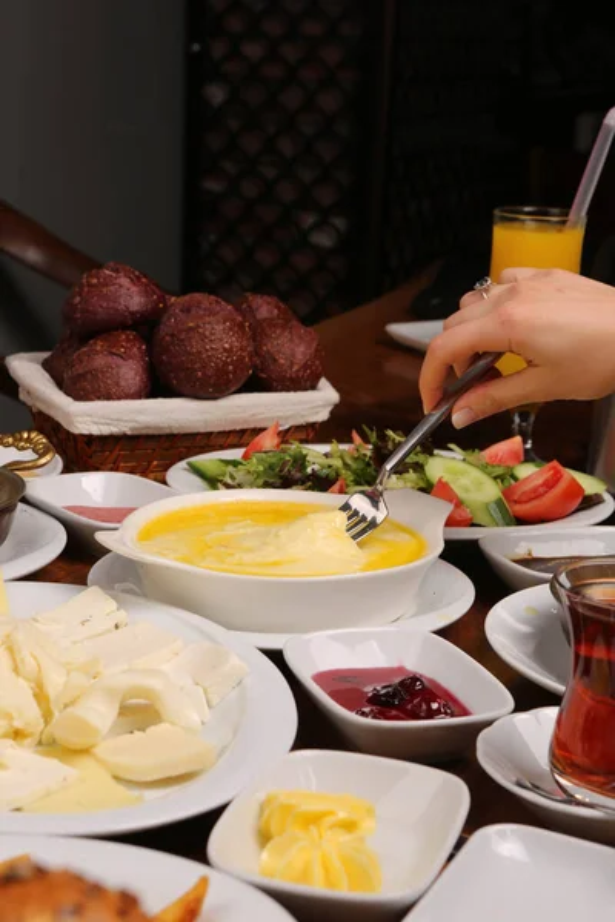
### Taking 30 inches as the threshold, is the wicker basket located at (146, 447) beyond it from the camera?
Yep

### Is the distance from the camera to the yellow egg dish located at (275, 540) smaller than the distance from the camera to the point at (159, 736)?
Nope

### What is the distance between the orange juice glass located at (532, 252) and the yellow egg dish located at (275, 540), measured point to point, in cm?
~50.5 centimeters

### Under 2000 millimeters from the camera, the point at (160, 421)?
Yep

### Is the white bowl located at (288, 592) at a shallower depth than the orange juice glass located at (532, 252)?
Yep

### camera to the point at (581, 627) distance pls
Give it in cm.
~87.2 centimeters

